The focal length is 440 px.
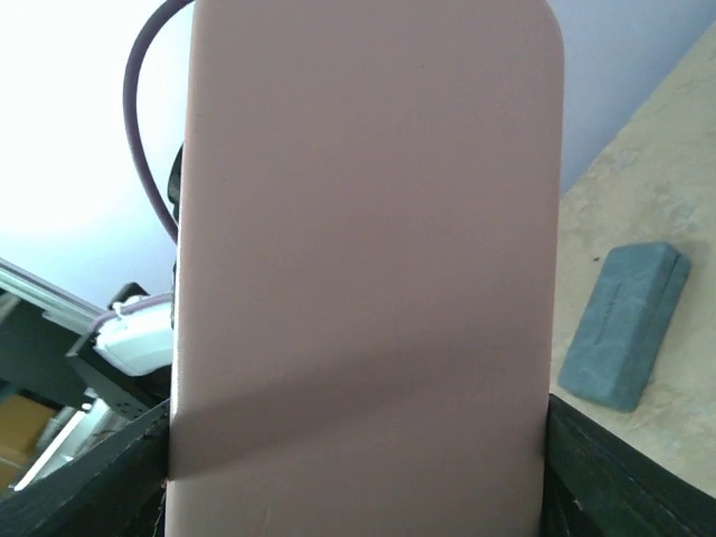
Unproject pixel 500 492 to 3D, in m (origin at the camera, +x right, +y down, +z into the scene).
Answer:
(0.027, 0.043, 0.082)

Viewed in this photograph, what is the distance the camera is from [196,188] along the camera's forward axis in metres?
0.076

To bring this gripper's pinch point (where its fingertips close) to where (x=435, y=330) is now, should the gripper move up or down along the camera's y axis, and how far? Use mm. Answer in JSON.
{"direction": "up", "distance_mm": 22}

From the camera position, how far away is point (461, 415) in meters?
0.081

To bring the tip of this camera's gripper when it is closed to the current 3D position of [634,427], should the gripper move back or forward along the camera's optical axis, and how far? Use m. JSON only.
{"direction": "forward", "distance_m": 0.276}

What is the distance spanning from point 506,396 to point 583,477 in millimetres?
17

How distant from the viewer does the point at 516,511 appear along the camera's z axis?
82mm

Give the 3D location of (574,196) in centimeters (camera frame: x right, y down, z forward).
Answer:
(31.3, -10.1, 63.0)

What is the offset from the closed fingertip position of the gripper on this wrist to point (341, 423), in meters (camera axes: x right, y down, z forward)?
(-0.004, -0.005, -0.017)

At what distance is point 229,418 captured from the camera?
76 millimetres

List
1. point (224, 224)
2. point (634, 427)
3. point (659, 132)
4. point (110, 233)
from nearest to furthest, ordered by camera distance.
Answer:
point (224, 224) < point (634, 427) < point (659, 132) < point (110, 233)

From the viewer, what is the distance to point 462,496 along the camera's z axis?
8.1 cm

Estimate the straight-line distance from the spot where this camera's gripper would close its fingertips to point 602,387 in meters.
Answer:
0.365

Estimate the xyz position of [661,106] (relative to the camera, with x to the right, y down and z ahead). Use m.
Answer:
(0.395, -0.207, 0.563)

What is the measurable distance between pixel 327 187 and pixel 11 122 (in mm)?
817

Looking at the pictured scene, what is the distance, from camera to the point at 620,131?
616 millimetres

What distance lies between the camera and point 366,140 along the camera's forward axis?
0.259 ft

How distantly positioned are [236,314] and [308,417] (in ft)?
0.073

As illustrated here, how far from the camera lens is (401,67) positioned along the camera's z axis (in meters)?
0.079

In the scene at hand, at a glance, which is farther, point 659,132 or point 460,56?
point 659,132

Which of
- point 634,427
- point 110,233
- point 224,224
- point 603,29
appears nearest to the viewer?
point 224,224

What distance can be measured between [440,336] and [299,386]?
2.7cm

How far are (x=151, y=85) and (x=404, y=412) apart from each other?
0.712 m

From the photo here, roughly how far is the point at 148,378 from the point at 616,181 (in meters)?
0.601

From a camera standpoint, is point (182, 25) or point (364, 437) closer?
point (364, 437)

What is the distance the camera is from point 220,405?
0.249 ft

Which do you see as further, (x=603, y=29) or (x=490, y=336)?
(x=603, y=29)
